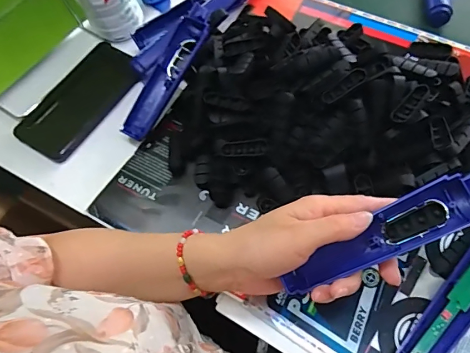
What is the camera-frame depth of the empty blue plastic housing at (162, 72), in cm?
46.5
